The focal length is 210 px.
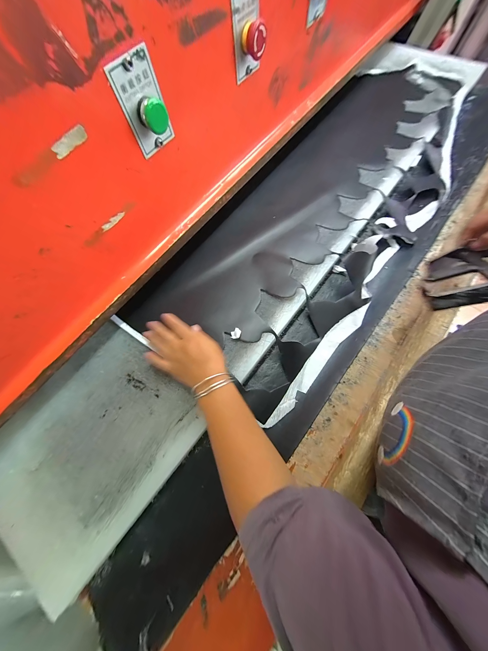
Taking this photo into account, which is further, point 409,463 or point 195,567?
point 195,567

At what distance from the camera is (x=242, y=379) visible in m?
0.39

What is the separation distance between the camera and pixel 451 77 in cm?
62.7

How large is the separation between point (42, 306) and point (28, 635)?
0.53 m

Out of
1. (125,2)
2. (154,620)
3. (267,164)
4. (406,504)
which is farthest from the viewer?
(267,164)

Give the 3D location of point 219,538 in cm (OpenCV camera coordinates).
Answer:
(-3.7, 32.7, 32.9)

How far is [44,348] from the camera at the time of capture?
0.33 meters

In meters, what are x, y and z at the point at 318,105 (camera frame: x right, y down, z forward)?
(0.191, -0.560, 0.547)

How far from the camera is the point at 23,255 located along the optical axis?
10.23 inches

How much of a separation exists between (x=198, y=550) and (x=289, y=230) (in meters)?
0.60

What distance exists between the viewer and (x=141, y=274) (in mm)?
392

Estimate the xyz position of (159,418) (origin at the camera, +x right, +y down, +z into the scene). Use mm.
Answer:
(-146, 161, 369)

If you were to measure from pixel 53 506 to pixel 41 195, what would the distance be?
1.422ft

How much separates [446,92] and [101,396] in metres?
1.17

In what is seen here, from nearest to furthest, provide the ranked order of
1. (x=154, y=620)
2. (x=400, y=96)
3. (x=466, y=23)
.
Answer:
(x=154, y=620)
(x=400, y=96)
(x=466, y=23)

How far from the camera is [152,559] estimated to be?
1.087ft

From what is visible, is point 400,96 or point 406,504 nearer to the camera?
point 406,504

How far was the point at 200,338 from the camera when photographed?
0.37 metres

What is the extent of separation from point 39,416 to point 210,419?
1.067ft

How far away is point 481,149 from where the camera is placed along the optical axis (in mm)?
555

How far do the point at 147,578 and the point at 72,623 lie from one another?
0.813ft

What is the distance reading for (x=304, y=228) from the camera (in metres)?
0.49
